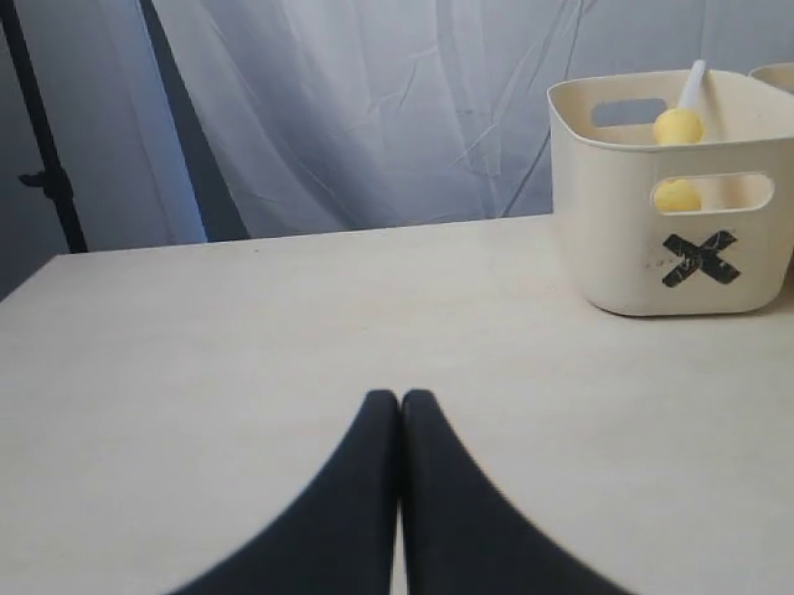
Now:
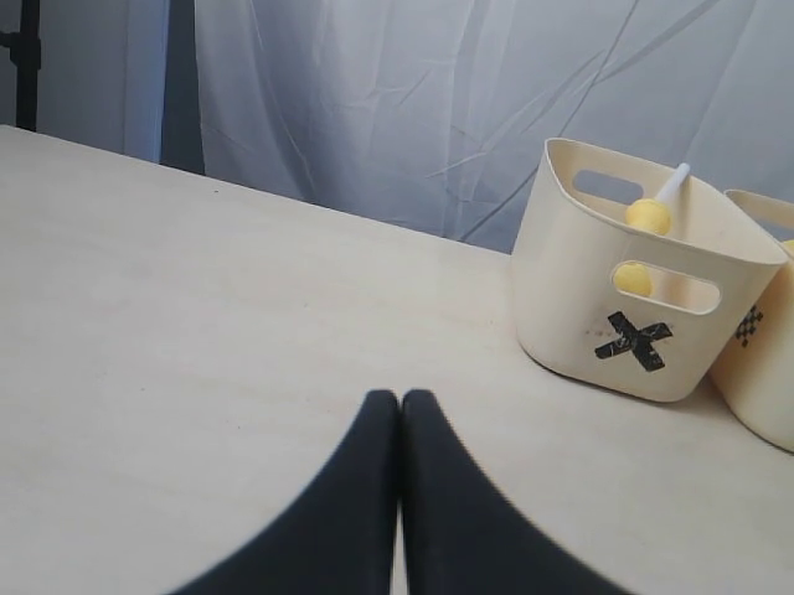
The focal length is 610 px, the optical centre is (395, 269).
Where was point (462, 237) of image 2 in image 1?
[504, 212]
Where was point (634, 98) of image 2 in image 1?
[628, 15]
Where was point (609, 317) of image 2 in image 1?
[665, 244]
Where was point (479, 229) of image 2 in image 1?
[518, 199]
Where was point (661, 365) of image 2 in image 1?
[737, 273]
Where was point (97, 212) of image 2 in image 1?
[157, 306]
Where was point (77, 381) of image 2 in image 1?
[177, 466]
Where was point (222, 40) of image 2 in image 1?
[222, 110]
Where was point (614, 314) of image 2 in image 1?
[669, 238]
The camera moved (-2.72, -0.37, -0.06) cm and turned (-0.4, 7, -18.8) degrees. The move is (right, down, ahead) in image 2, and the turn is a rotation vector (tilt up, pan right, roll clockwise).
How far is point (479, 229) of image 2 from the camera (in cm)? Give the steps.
In image 1: (518, 199)
Lens distortion: small
Corrected for the turn = (518, 199) rotated by (0.4, -7, 18.8) degrees = (460, 227)
Shift in x = 460 − 479 = -19 px
Pixels from centre = 460 − 395 = 65 px
Depth = (focal length × move right − pixels from centre × move ahead) / shift = (610 × (-2.72) − 65 × (-0.06)) / (-19) = (-1659.2 − (-3.9)) / (-19) = -1655.3 / (-19) = 87.1 cm
